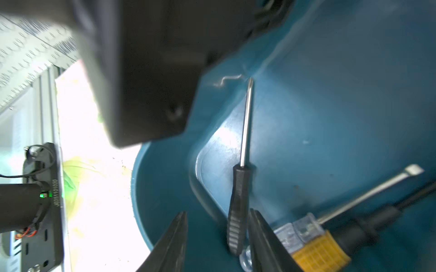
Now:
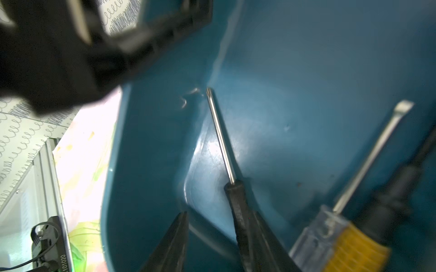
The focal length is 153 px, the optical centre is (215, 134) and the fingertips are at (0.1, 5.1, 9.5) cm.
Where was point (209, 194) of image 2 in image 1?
[217, 169]
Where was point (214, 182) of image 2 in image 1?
[225, 161]
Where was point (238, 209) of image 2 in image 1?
[239, 188]
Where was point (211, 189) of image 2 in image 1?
[221, 166]
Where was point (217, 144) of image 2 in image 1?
[239, 132]
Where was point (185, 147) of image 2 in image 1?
[211, 124]
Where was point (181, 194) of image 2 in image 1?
[193, 161]
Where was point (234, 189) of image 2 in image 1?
[242, 171]
